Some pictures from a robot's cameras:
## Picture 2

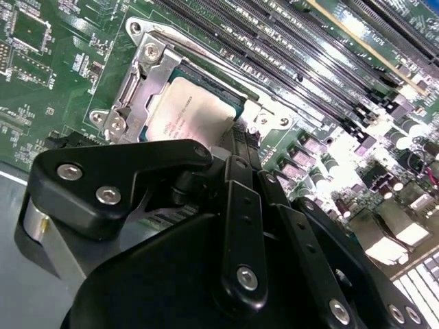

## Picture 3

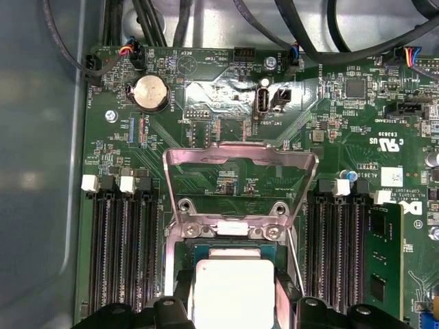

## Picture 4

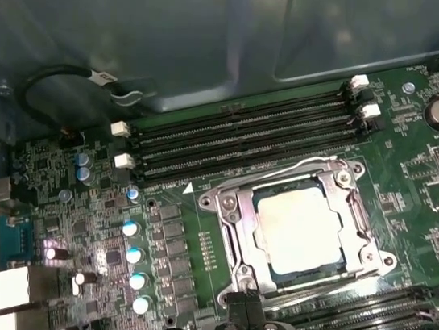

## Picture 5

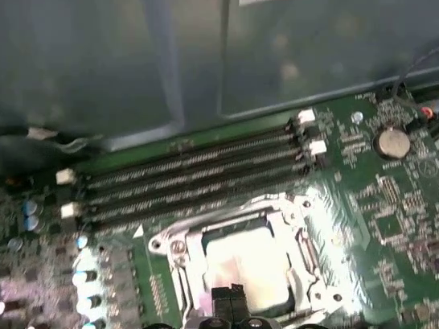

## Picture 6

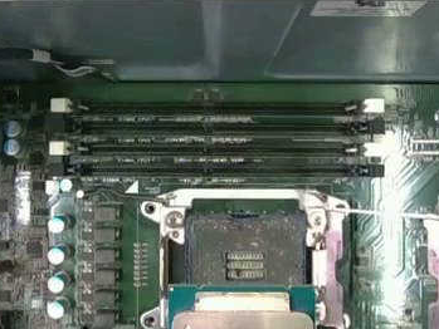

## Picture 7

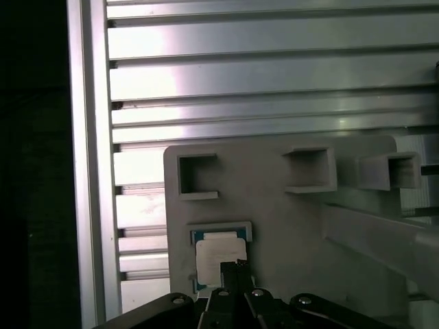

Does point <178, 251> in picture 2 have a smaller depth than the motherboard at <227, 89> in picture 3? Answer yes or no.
Yes.
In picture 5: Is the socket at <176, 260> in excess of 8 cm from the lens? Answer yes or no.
Yes.
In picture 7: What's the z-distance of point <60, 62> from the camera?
Approximately 107 cm.
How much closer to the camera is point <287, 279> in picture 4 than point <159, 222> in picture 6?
7 cm.
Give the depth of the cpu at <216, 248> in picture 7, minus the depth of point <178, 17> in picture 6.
8 cm.
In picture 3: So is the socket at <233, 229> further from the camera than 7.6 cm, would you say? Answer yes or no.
Yes.
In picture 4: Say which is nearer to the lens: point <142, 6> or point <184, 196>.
Point <142, 6>.
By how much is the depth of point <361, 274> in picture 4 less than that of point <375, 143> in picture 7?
8 cm.
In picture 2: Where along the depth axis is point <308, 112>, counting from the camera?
Approximately 16 cm.
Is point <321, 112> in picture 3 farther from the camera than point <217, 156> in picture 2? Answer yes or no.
Yes.
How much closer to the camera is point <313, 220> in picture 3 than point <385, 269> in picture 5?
3 cm.
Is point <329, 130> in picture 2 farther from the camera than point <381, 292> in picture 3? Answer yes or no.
Yes.
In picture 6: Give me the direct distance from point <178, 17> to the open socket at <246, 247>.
Approximately 13 cm.
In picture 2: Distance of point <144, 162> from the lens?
Approximately 9 cm.
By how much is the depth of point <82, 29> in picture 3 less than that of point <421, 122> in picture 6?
9 cm.
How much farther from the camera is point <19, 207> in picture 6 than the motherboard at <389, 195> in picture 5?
5 cm.
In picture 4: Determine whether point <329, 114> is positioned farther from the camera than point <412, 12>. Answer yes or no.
Yes.
